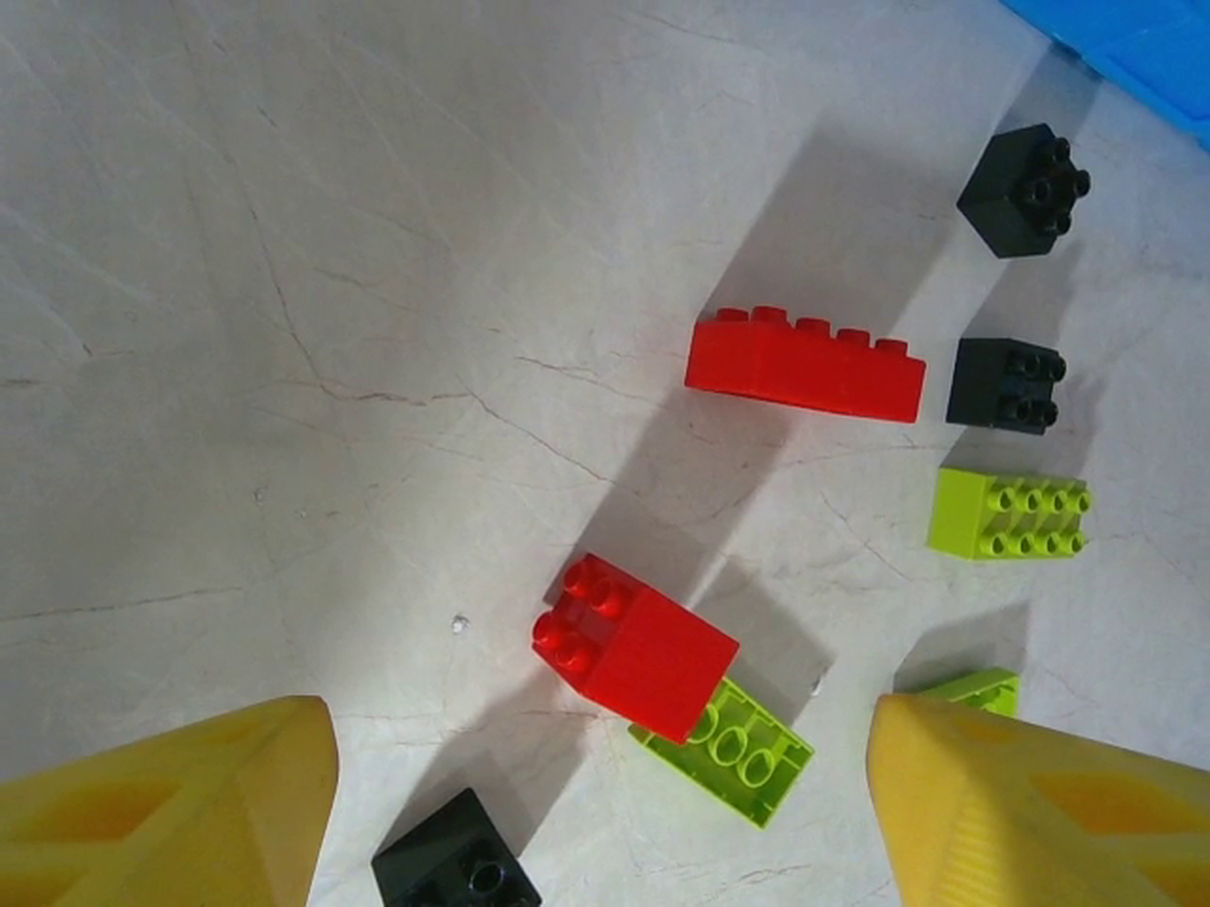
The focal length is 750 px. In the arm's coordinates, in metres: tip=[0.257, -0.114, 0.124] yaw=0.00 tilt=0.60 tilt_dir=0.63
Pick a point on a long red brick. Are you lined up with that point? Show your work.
Long red brick: pixel (808, 365)
Spot straight below the gripper: (389, 554)
Error right in the picture ≈ 0.104 m
Error up in the picture ≈ 0.046 m
Picture right, in the arm's axes = (cos(yaw), sin(yaw)) = (cos(0.00), sin(0.00)) = (1.000, 0.000)
Picture up, in the arm's axes = (-sin(yaw), cos(yaw)) = (0.000, 1.000)
Move = error right × picture right + error up × picture up = 0.104 × (1.000, 0.000) + 0.046 × (0.000, 1.000) = (0.104, 0.046) m
New position = tip + move = (0.257, -0.114) + (0.104, 0.046) = (0.361, -0.068) m
Distance to move = √(0.104² + 0.046²) = 0.114 m
Lined up (within 0.02 m)? 0.114 ≥ 0.02, so no
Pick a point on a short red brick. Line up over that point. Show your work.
Short red brick: pixel (634, 649)
Spot straight below the gripper: (389, 554)
Error right in the picture ≈ 0.052 m
Error up in the picture ≈ -0.024 m
Picture right, in the arm's axes = (cos(yaw), sin(yaw)) = (cos(0.00), sin(0.00)) = (1.000, 0.000)
Picture up, in the arm's axes = (-sin(yaw), cos(yaw)) = (0.000, 1.000)
Move = error right × picture right + error up × picture up = 0.052 × (1.000, 0.000) + (-0.024) × (0.000, 1.000) = (0.052, -0.024) m
New position = tip + move = (0.257, -0.114) + (0.052, -0.024) = (0.309, -0.138) m
Distance to move = √(0.052² + (-0.024)²) = 0.057 m
Already lined up (within 0.02 m)? 0.057 ≥ 0.02, so no
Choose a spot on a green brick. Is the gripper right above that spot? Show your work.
Green brick: pixel (1012, 516)
Spot straight below the gripper: (389, 554)
Error right in the picture ≈ 0.219 m
Error up in the picture ≈ -0.008 m (measured parallel to the ground, though from here the point appears above the landing spot)
Picture right, in the arm's axes = (cos(yaw), sin(yaw)) = (cos(0.00), sin(0.00)) = (1.000, 0.000)
Picture up, in the arm's axes = (-sin(yaw), cos(yaw)) = (0.000, 1.000)
Move = error right × picture right + error up × picture up = 0.219 × (1.000, 0.000) + (-0.008) × (0.000, 1.000) = (0.219, -0.008) m
New position = tip + move = (0.257, -0.114) + (0.219, -0.008) = (0.476, -0.122) m
Distance to move = √(0.219² + (-0.008)²) = 0.219 m
Lined up (within 0.02 m)? 0.219 ≥ 0.02, so no
